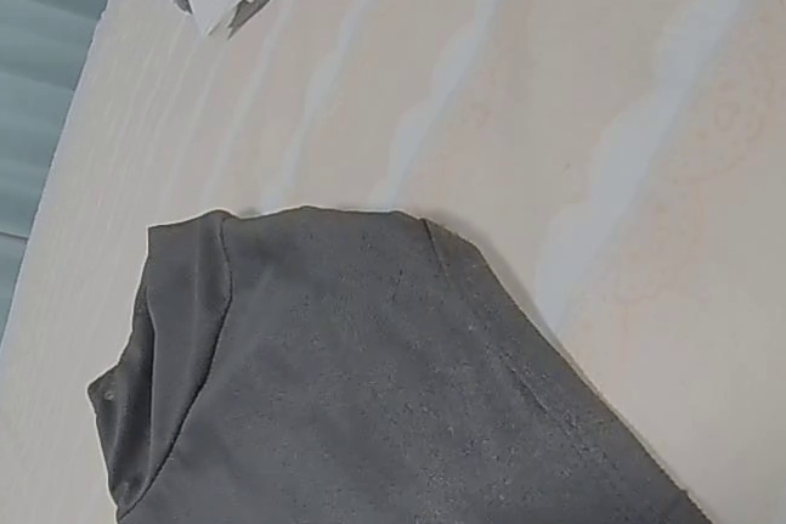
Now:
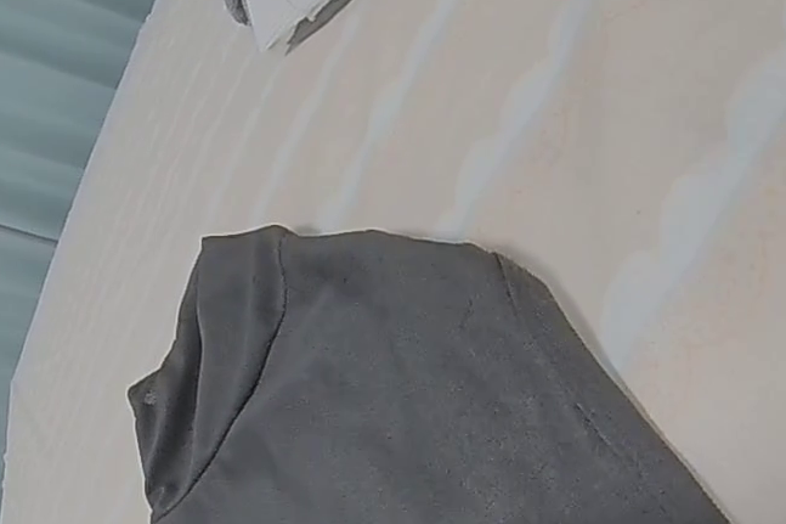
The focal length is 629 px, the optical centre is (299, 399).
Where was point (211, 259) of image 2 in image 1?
[160, 249]
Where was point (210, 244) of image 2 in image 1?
[157, 235]
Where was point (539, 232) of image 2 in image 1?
[472, 196]
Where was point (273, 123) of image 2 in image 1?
[218, 108]
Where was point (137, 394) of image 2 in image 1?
[97, 391]
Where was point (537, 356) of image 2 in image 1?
[471, 323]
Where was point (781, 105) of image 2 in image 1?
[710, 42]
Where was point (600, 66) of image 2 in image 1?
[526, 20]
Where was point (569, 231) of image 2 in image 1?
[500, 192]
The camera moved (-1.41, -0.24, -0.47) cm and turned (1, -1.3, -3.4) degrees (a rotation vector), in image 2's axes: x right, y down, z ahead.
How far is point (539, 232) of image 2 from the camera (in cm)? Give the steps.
In image 1: (472, 196)
Lens distortion: too large to triangulate
Estimated depth: about 16.9 cm
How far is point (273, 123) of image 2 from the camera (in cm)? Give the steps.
In image 1: (218, 108)
Lens distortion: too large to triangulate
Estimated depth: about 35.8 cm
